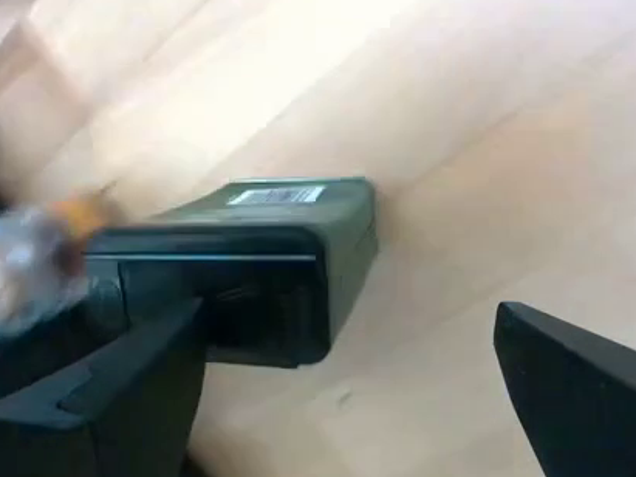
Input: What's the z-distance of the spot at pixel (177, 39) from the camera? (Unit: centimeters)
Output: 18.0 centimeters.
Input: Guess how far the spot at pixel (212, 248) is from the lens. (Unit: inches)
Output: 4.1 inches.
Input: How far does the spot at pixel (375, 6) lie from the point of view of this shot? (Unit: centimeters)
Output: 16.3 centimeters.
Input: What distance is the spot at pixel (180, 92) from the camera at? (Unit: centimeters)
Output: 18.5 centimeters.
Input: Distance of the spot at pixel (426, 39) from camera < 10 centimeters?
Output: No.
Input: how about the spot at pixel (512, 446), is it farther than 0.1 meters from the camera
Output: Yes.
